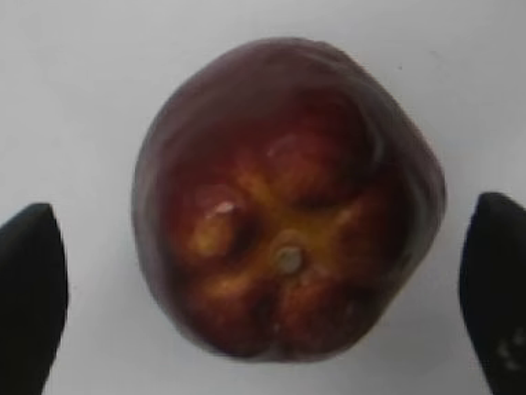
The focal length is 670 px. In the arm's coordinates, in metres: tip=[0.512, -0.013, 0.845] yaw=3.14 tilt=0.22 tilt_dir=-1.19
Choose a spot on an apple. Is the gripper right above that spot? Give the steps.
Apple: at (287, 196)
Spot straight below the gripper: (266, 255)
Gap right in the picture ≈ 0.004 m
Gap up in the picture ≈ 0.014 m
Picture right, in the arm's axes = (cos(yaw), sin(yaw)) = (cos(3.14), sin(3.14)) = (-1.000, 0.002)
Picture up, in the arm's axes = (-sin(yaw), cos(yaw)) = (-0.002, -1.000)
Move = gap right × picture right + gap up × picture up = 0.004 × (-1.000, 0.002) + 0.014 × (-0.002, -1.000) = (-0.004, -0.014) m
New position = tip + move = (0.512, -0.013) + (-0.004, -0.014) = (0.508, -0.027) m
Distance to move = √((-0.004)² + (-0.014)²) = 0.015 m
Lined up (within 0.02 m)? 0.015 < 0.02, so yes
